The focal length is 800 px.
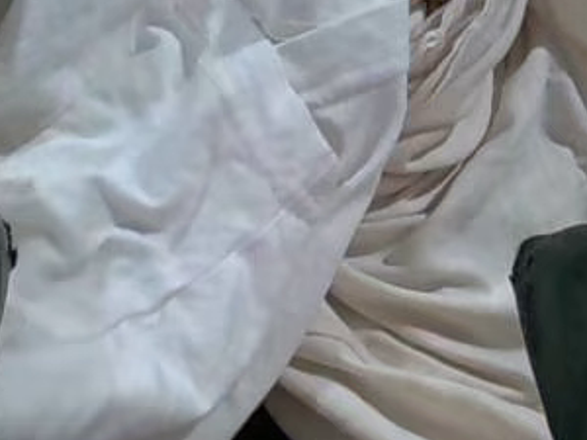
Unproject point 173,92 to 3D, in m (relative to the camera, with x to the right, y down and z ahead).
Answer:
(-0.033, -0.034, 0.216)

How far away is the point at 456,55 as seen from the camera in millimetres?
244

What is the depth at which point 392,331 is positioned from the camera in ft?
0.775

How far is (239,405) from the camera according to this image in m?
0.204

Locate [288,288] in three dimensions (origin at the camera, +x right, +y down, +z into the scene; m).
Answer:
(-0.002, 0.019, 0.221)

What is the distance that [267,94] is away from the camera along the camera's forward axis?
8.77 inches

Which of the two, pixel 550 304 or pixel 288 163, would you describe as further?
pixel 288 163

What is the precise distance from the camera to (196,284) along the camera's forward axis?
20.4cm

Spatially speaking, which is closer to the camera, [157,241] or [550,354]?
[550,354]

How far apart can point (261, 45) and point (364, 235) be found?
63 millimetres

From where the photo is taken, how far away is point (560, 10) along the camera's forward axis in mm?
265

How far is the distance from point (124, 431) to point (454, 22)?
151 mm

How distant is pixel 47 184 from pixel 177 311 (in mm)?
48

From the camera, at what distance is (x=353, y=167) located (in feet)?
0.763

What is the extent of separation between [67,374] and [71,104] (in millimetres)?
76

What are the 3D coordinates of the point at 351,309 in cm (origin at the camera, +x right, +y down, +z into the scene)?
(1.6, 2.7, 23.7)

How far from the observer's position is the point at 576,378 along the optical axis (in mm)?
92

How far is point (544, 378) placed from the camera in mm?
101

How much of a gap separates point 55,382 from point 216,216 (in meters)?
0.070

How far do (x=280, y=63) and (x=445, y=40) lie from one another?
5.1cm
